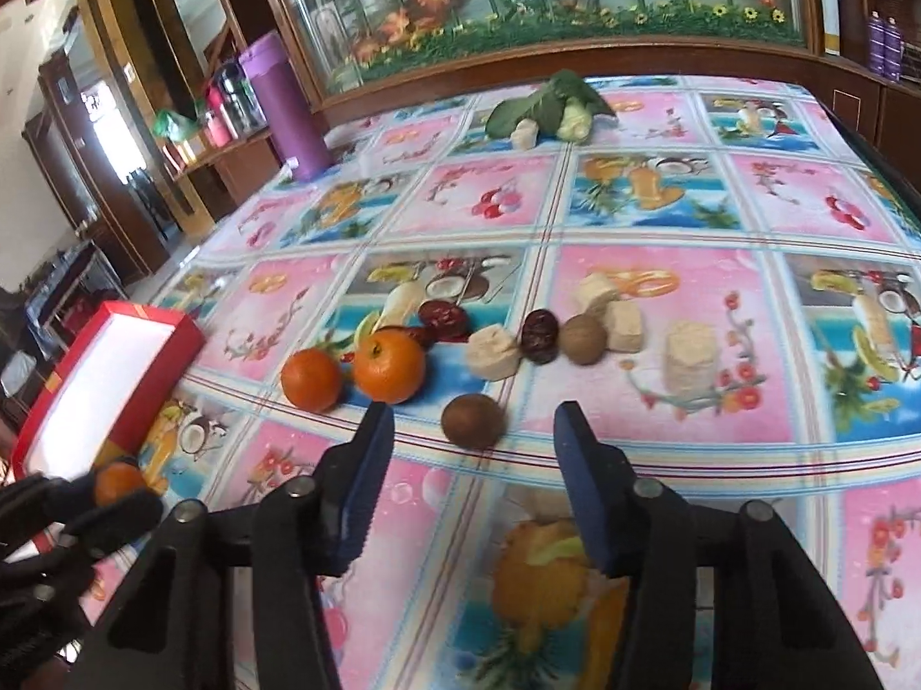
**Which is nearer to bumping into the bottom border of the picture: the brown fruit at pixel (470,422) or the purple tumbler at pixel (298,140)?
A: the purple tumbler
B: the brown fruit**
B

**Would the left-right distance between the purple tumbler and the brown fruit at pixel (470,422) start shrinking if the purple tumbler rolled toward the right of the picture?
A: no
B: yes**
B

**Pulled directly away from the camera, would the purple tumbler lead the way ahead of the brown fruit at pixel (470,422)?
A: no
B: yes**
B

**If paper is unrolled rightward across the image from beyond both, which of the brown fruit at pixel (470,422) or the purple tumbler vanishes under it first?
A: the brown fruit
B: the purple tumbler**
B

